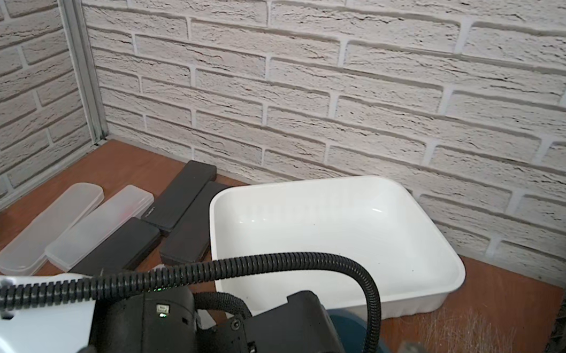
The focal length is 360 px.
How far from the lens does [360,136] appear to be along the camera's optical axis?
2.161 feet

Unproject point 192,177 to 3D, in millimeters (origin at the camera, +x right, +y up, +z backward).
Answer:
(-190, -1, -729)

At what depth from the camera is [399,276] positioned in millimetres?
600

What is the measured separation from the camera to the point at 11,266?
1.796ft

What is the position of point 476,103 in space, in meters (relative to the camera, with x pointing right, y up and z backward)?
(0.286, 0.103, -0.562)

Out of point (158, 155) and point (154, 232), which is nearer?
point (154, 232)

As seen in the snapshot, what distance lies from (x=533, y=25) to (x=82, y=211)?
0.764 m

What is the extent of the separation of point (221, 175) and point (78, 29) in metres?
0.459

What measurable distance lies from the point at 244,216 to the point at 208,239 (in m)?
0.087

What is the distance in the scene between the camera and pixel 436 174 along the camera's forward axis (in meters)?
0.640

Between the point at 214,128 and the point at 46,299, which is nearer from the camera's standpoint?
the point at 46,299

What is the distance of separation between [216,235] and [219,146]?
11.07 inches

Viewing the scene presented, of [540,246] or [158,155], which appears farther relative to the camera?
[158,155]

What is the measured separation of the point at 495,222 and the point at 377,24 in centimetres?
36.5

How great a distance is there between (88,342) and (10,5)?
30.34 inches

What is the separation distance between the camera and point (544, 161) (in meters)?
0.565

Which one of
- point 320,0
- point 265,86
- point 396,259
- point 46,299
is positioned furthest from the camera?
point 265,86

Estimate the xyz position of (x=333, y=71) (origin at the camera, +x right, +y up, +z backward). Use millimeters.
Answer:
(83, 170, -622)

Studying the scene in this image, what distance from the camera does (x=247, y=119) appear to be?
740 millimetres

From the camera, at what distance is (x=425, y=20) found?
0.534 meters

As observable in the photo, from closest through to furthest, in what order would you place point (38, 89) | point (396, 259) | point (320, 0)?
1. point (320, 0)
2. point (396, 259)
3. point (38, 89)

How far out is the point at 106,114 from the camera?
906mm

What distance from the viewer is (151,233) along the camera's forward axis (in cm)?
60.4
